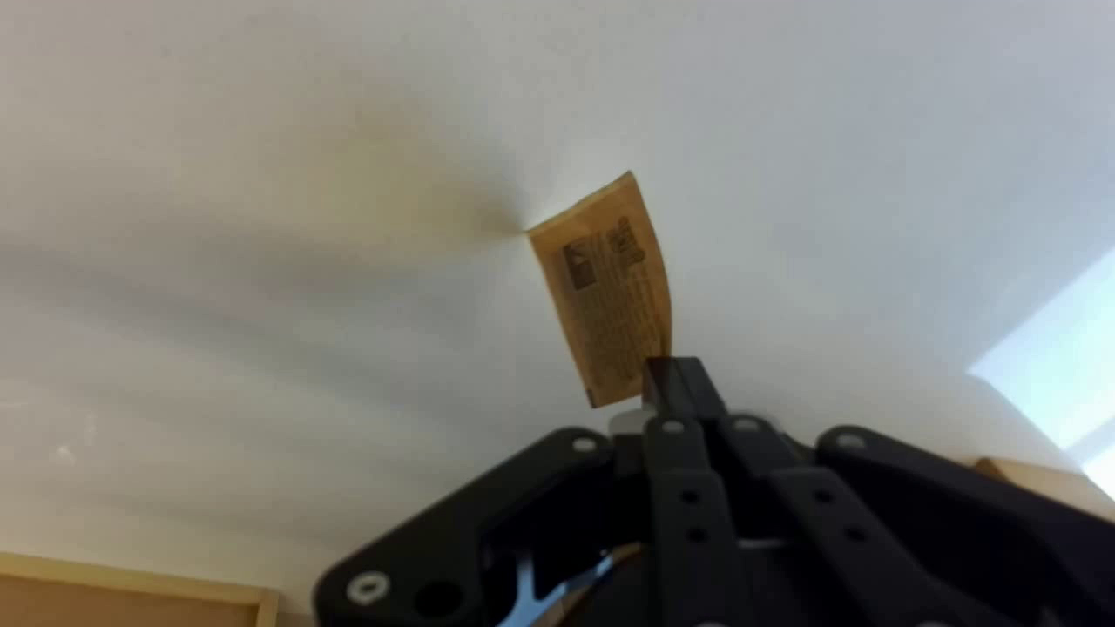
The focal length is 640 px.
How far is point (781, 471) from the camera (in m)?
0.105
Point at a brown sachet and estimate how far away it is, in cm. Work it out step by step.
Position in the image: (605, 296)
Edges: (557, 312), (665, 271)
Span in pixels = sqrt((665 - 557)**2 + (312 - 271)**2) = 116 px
Real span ~ 3.2 cm
Distance from the camera = focal length * real span / span in pixels = 640 * 3.2 / 116 = 17.7 cm
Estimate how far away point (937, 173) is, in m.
0.225
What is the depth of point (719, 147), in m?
0.202
